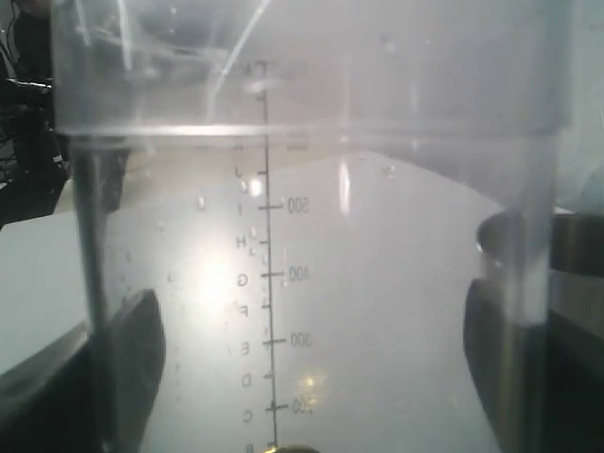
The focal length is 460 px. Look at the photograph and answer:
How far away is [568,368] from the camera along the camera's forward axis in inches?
3.08

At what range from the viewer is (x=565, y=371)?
0.08m

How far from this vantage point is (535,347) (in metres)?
0.09

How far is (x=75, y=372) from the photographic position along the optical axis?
3.10 inches

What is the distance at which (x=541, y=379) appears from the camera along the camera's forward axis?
3.34 inches

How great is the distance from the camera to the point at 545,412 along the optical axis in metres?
0.08

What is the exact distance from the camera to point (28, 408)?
6.6 centimetres

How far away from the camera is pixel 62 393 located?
2.91 inches

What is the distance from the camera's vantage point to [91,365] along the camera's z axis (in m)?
0.08
